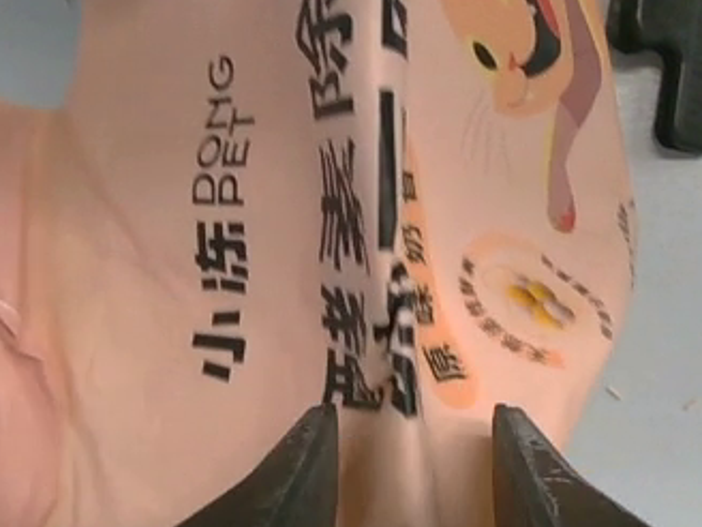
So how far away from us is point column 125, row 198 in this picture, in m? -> Maybe 0.186 m.
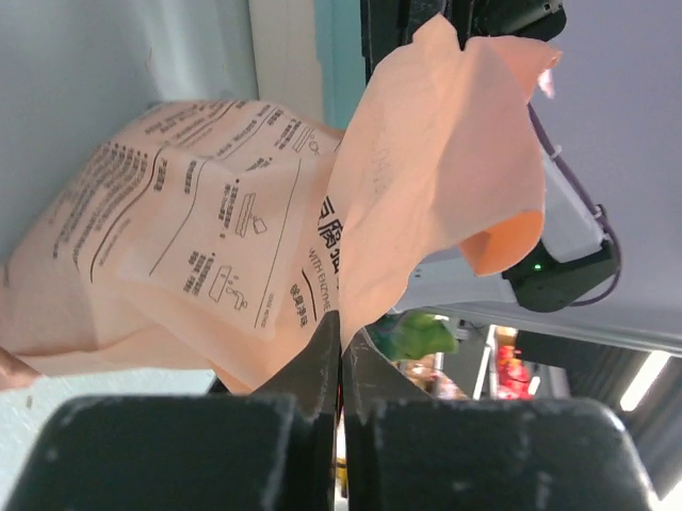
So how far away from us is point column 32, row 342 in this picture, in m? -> Maybe 0.180 m.
